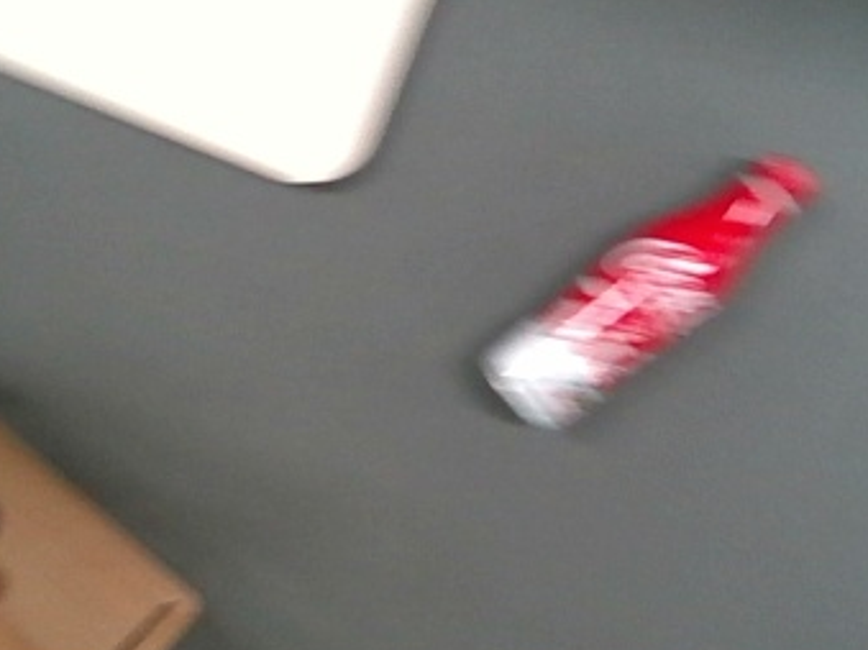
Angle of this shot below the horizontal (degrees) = 82
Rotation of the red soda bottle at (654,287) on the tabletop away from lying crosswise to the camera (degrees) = 39
